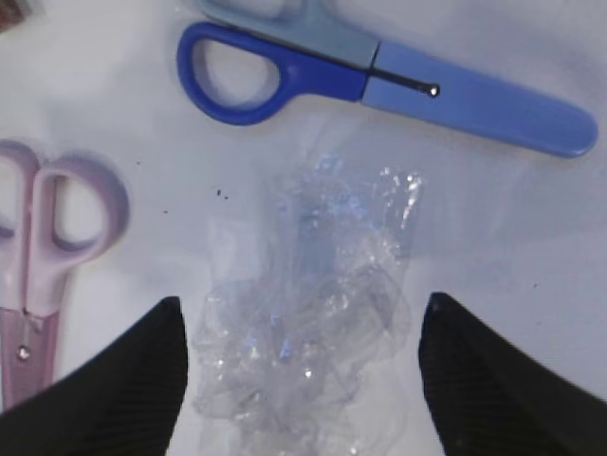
**How far from the camera would you say the spot at (473, 403) is (centimetres)? Just the number.**
8.9

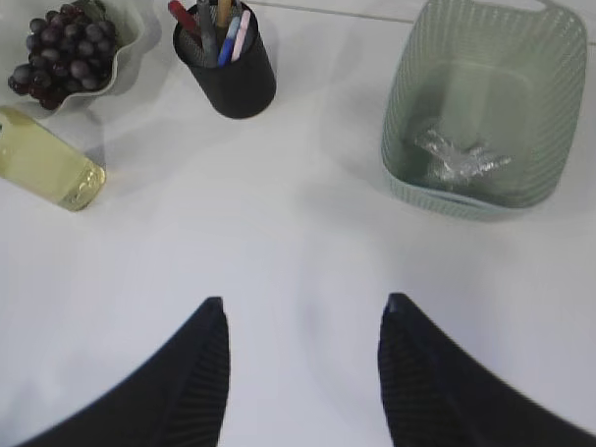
**How far from the camera would you say the spot at (405, 267) is (centimetres)? Just the number.**
47.2

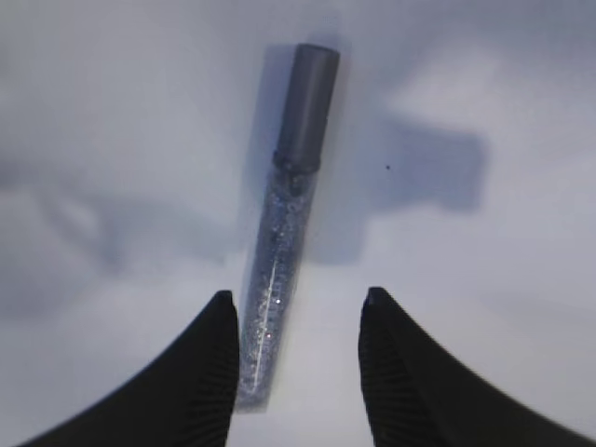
**How far from the camera would you say the colored glue seen at (284, 247) is (centimetres)? Just the number.**
14.9

